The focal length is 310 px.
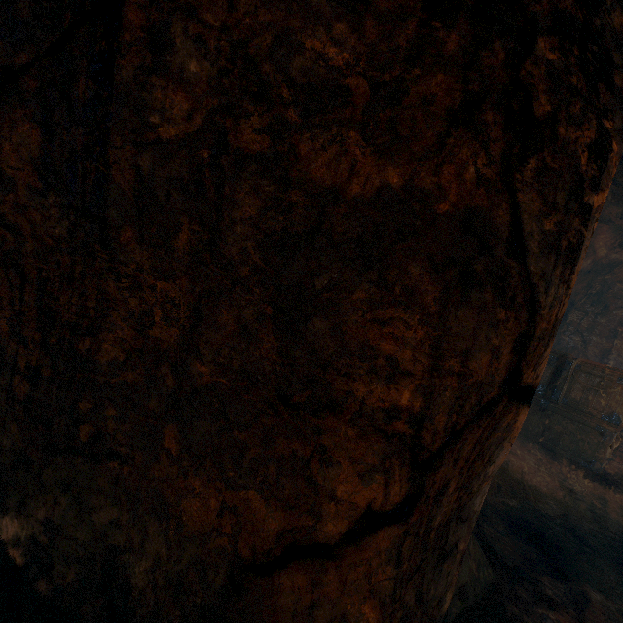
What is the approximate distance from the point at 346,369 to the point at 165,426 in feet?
2.99

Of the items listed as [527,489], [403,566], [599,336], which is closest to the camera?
[403,566]

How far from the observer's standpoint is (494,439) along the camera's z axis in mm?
1403

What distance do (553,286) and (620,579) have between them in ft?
11.3

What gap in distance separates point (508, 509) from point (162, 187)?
14.9 ft

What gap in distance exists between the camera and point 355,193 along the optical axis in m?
1.23

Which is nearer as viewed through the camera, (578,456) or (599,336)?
(578,456)

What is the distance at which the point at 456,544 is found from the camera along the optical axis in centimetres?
153

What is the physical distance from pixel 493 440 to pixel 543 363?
421 mm

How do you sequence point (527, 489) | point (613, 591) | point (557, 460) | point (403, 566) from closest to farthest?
point (403, 566) < point (613, 591) < point (527, 489) < point (557, 460)

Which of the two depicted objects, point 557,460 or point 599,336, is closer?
point 557,460

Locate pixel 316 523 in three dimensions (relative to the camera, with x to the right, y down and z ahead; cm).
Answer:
(2, 80, 118)

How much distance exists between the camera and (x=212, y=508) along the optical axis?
127cm

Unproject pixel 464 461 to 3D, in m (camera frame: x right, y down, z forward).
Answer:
(0.66, 0.65, 1.35)

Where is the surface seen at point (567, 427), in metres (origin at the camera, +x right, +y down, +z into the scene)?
(4.67, 2.13, 5.69)

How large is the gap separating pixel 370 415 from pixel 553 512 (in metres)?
4.16

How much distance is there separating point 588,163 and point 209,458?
200 centimetres

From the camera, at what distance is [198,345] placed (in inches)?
56.1

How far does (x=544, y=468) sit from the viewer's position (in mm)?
4848

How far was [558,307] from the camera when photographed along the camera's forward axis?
1320mm

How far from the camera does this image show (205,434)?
4.52 feet

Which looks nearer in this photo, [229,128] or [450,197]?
[450,197]

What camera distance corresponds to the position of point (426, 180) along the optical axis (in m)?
1.18
